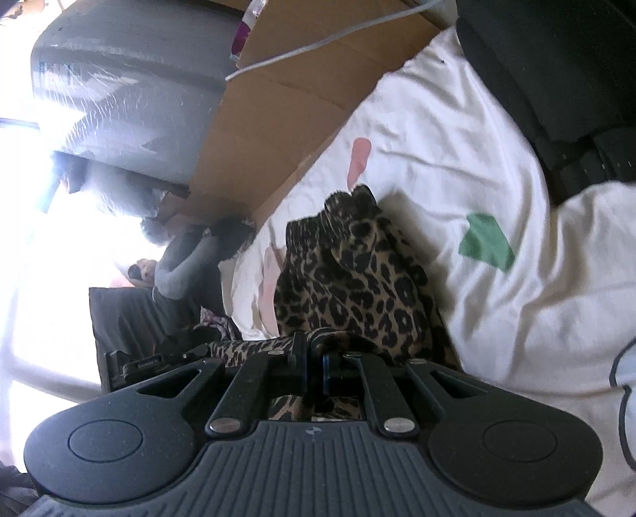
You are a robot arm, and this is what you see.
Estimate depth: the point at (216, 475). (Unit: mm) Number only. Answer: 41
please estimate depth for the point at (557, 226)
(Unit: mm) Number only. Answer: 130
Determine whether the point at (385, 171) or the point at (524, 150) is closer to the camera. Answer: point at (524, 150)
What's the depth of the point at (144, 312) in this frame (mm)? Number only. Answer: 855
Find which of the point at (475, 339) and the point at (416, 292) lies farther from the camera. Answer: point at (416, 292)
